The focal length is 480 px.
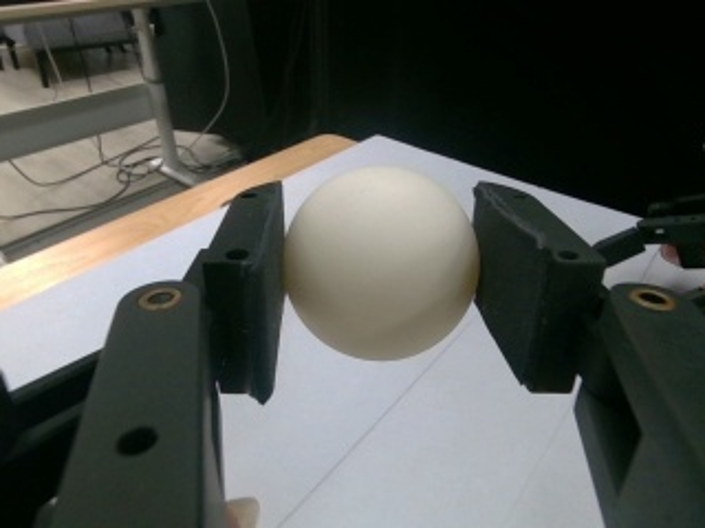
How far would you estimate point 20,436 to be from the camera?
0.217ft

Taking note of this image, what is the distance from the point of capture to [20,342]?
35.9 cm

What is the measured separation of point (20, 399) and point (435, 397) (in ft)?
0.942

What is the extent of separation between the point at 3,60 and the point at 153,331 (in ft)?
15.238

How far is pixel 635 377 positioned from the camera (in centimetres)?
6.5

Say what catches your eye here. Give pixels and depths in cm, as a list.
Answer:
- ball (382, 262): 10.1 cm

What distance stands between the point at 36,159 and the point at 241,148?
0.974 m

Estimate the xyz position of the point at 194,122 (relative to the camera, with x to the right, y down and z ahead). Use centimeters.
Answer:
(-69.9, -63.2, 210.9)

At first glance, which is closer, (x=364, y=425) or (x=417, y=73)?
(x=364, y=425)

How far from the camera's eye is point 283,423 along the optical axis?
30.6cm

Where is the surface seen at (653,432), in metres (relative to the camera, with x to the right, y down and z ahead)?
(0.038, 0.021, 0.060)

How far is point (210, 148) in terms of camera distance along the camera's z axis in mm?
2348

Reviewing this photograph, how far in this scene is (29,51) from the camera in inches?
134.39

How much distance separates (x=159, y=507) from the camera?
4.5cm

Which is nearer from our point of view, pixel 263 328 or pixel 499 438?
pixel 263 328

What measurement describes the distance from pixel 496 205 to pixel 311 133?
5.497 ft

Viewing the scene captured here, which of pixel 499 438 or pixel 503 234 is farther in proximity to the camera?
pixel 499 438

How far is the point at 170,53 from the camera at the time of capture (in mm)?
2010
